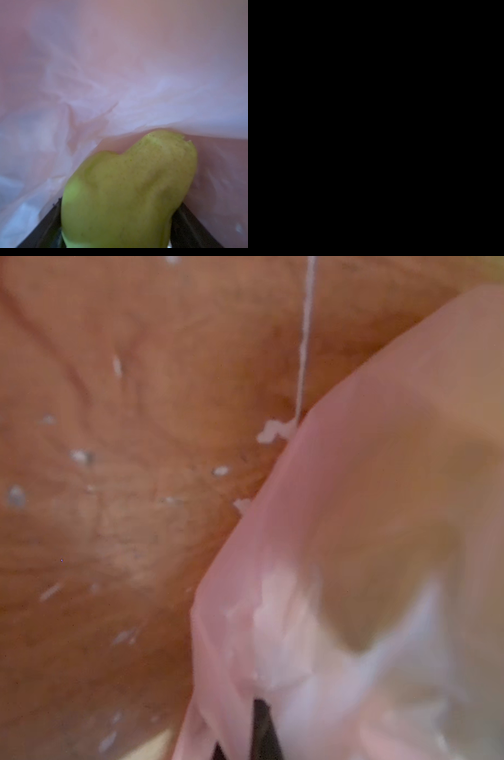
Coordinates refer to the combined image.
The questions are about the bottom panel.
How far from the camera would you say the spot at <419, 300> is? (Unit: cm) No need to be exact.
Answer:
Depth: 9 centimetres.
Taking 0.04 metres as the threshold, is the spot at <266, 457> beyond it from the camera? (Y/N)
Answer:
Y.
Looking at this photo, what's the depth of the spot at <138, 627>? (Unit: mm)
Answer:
The camera is 70 millimetres from the spot at <138, 627>.
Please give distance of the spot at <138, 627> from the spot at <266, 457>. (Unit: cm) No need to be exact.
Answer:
Around 4 centimetres, point to point.
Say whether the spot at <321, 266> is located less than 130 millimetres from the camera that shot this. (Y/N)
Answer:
Y.
